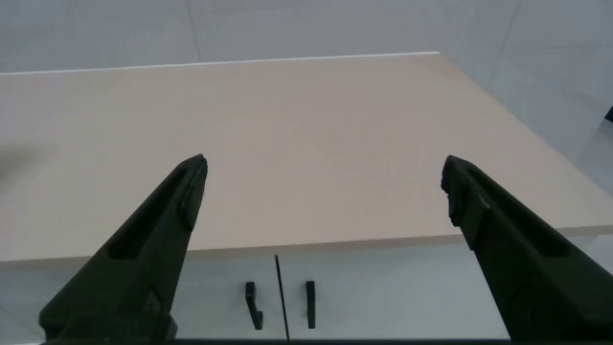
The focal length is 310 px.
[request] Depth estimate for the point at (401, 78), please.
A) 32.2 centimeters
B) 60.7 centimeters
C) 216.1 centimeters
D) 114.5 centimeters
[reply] B
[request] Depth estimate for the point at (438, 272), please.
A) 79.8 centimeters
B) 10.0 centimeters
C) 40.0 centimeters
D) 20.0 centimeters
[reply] C
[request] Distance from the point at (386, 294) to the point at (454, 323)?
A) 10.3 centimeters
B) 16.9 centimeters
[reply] B
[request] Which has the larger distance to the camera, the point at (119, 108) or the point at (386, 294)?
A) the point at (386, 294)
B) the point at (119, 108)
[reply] B
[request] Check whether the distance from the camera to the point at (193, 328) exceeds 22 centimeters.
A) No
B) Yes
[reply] B
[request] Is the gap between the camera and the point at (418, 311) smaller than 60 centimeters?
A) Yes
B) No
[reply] A
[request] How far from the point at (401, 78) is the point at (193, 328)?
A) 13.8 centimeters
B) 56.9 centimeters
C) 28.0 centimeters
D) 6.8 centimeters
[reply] B
